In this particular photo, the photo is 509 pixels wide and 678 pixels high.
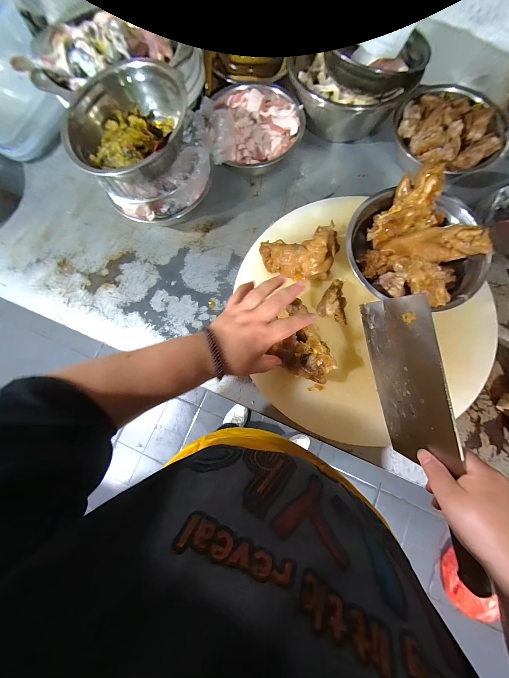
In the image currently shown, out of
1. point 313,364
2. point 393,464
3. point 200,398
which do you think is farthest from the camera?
point 200,398

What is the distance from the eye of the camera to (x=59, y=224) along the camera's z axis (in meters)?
0.504

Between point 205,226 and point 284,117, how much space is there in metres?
0.246

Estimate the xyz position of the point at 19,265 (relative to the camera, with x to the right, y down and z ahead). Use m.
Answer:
(-0.467, -0.147, 0.490)

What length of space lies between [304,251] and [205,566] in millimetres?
374

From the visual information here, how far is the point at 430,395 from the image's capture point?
0.260m

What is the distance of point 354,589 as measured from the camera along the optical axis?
0.167m

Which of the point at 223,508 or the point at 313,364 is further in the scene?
the point at 313,364

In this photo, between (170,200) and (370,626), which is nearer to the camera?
(370,626)

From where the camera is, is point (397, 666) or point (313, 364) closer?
point (397, 666)

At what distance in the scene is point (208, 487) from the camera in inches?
7.85

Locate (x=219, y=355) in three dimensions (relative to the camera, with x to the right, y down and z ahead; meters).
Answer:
(-0.039, 0.018, 0.274)

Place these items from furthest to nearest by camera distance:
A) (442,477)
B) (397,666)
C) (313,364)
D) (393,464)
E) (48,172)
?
(48,172) > (393,464) > (313,364) > (442,477) > (397,666)

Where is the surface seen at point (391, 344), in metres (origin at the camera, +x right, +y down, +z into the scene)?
(0.163, 0.007, 0.294)

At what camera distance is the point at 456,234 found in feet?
1.218

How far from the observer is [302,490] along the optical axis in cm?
23.5

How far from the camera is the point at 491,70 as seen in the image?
48.9 centimetres

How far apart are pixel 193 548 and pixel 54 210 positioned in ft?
2.126

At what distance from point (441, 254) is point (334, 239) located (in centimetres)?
16.2

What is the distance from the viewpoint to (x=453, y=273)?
379 millimetres

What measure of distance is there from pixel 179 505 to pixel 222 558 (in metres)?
0.045

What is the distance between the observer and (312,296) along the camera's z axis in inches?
16.32
